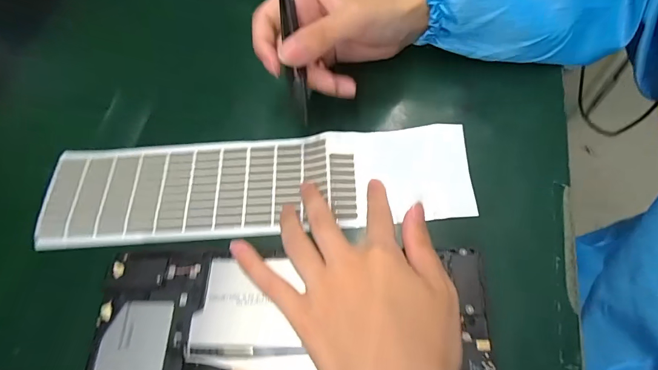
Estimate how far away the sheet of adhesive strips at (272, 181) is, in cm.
29.1
